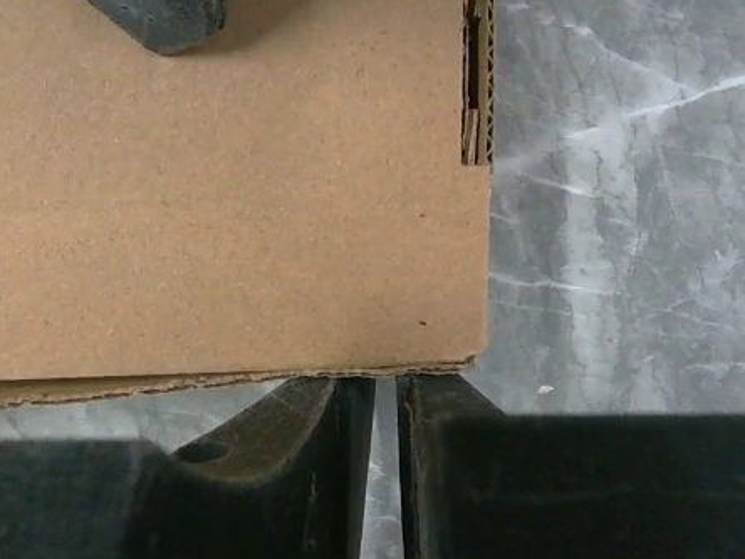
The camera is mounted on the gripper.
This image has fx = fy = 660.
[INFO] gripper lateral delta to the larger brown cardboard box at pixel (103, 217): 4.1 centimetres to the left
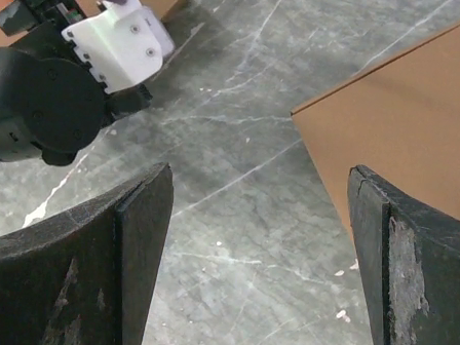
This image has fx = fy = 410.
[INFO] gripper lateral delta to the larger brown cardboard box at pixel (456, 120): 13.9 centimetres to the right
